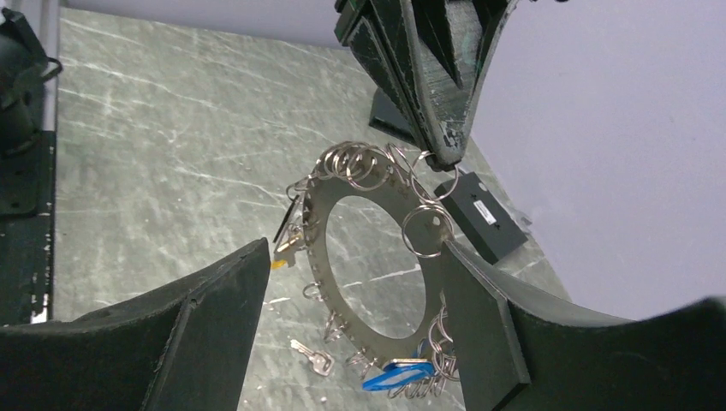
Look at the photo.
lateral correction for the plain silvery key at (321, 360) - left
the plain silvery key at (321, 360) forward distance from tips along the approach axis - 2 in
